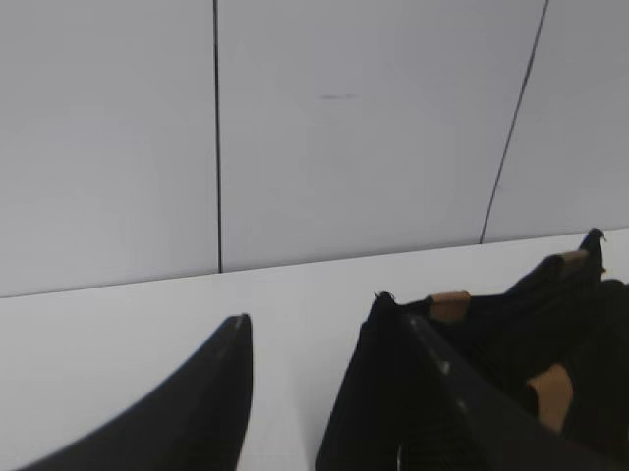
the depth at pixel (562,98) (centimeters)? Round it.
Approximately 61 centimeters
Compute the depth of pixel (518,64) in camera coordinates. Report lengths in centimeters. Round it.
Approximately 58 centimeters
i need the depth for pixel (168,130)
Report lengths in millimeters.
Approximately 508 millimeters
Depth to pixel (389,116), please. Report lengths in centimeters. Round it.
Approximately 57 centimeters
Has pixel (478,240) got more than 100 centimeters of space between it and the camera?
No
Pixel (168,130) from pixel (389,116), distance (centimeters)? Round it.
Approximately 25 centimeters
